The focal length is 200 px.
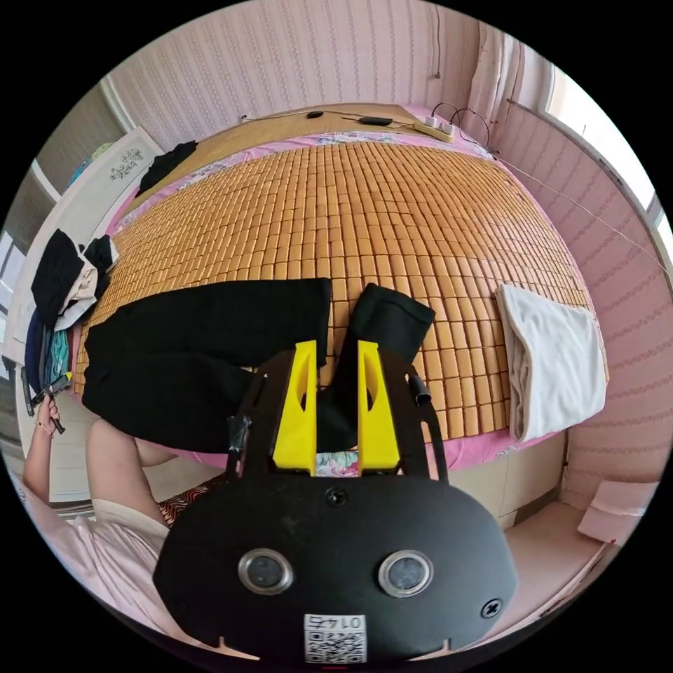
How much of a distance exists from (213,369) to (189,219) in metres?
0.519

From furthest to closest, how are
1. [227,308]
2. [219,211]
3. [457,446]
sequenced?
1. [219,211]
2. [227,308]
3. [457,446]

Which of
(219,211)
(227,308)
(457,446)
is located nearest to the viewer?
(457,446)

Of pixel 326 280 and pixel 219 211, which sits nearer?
pixel 326 280

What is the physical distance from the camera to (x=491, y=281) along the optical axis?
28.2 centimetres

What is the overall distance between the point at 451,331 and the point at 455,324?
0.50 inches

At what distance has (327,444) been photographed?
236mm

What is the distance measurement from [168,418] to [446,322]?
493 mm

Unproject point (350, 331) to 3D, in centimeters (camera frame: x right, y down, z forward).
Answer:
(1.6, -1.5, 27.1)

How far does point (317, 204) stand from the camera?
37.2 cm

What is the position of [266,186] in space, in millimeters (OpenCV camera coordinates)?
(-199, -427, 417)

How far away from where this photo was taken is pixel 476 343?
0.255 m

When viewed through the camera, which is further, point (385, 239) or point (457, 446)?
point (385, 239)

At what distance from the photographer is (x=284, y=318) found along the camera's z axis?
29.3 cm

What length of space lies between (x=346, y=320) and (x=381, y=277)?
93 millimetres

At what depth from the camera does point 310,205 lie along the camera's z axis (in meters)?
0.373

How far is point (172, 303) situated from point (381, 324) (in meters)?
0.410

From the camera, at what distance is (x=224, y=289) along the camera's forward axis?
315 mm

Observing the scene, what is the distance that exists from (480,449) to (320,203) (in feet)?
1.806

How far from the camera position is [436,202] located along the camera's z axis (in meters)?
0.350

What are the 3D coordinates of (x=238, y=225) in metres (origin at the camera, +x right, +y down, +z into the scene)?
(-0.235, -0.276, 0.380)

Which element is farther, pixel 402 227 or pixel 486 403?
pixel 402 227

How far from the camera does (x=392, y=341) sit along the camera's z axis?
0.259 m
